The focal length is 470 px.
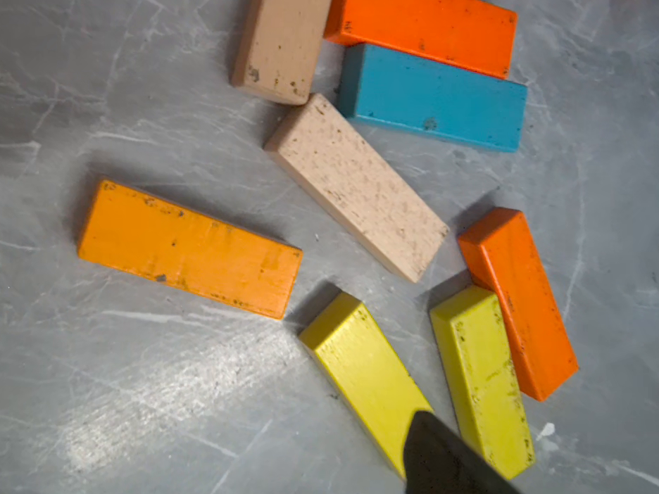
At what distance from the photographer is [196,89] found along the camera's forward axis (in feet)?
0.576

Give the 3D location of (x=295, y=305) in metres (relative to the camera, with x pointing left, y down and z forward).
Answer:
(0.017, 0.023, 0.218)

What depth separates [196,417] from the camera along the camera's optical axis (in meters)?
0.202

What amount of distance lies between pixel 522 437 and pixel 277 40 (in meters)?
0.217

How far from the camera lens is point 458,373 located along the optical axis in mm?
258

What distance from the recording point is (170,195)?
178mm

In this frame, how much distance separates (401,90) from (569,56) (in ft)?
0.378

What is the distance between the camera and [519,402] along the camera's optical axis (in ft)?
0.907

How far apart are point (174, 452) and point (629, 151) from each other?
0.917 feet

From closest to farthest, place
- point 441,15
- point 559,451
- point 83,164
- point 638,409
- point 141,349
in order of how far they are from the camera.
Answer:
1. point 83,164
2. point 141,349
3. point 441,15
4. point 559,451
5. point 638,409

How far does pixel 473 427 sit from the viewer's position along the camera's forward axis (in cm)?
26.8

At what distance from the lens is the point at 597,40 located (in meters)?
0.284

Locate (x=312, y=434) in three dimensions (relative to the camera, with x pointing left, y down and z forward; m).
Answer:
(0.011, 0.078, 0.234)

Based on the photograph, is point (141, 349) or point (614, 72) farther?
point (614, 72)

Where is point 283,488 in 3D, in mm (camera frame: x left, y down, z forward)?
(24, 100, 232)

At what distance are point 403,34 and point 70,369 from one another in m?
0.185

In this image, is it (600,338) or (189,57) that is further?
(600,338)

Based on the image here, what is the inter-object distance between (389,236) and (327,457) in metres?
0.101

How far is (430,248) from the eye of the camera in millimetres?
232

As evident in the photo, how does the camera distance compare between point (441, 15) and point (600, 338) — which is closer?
point (441, 15)

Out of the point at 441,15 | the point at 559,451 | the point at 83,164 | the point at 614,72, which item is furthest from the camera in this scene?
the point at 559,451

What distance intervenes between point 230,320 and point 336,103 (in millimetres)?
99

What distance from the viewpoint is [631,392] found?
1.134 feet
